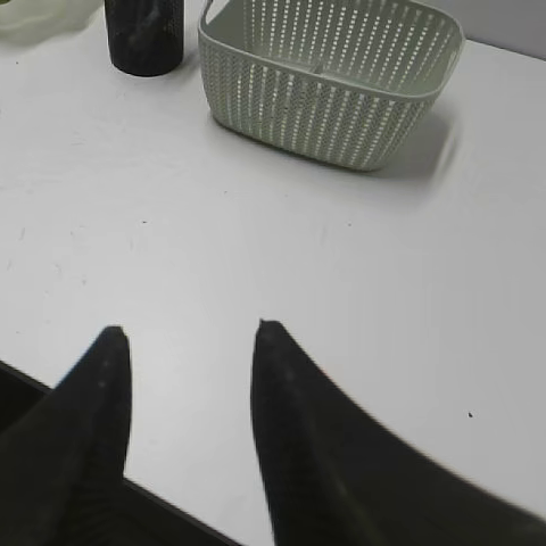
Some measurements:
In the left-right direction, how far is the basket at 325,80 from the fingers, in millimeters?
For the basket at 325,80: 103 mm to the right.
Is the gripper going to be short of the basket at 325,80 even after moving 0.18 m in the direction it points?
Yep.
